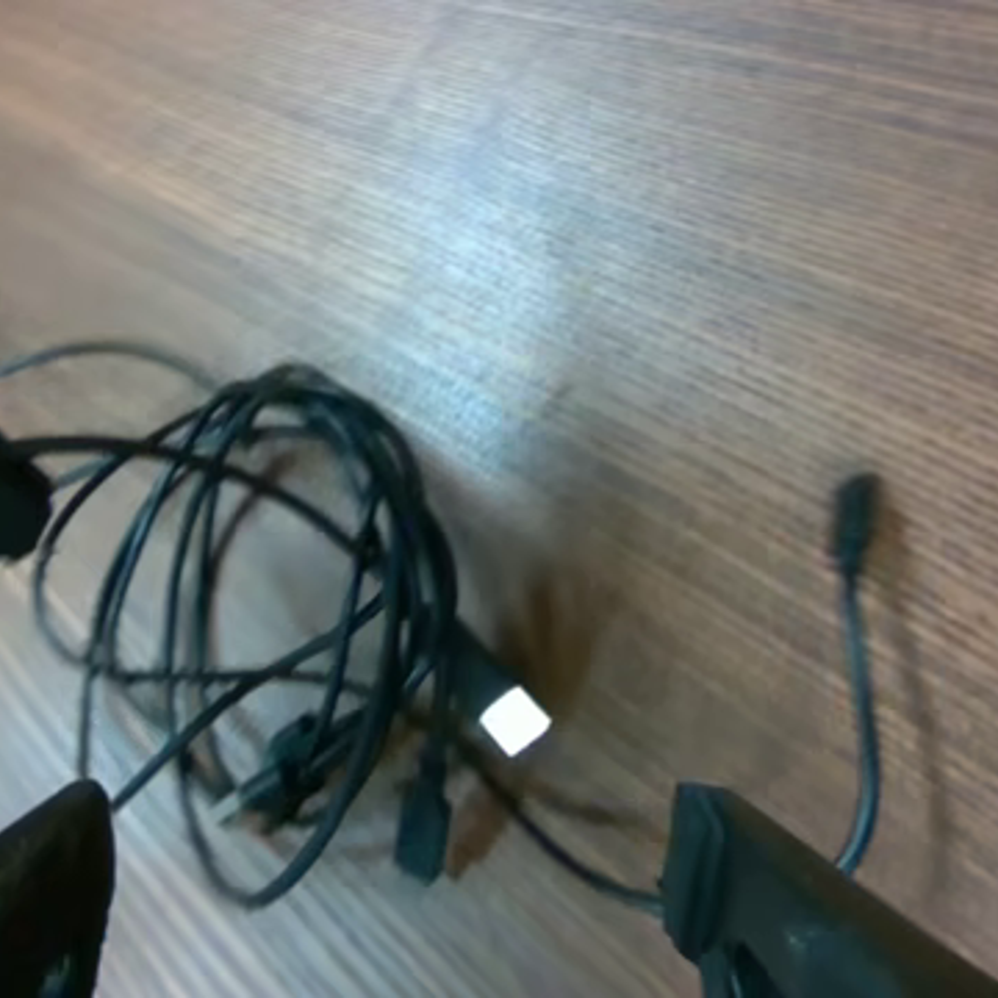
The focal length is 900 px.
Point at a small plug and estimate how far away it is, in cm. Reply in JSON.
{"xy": [860, 494], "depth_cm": 19.4}
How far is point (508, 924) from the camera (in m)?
0.216
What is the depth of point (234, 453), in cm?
29.0
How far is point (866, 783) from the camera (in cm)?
18.2
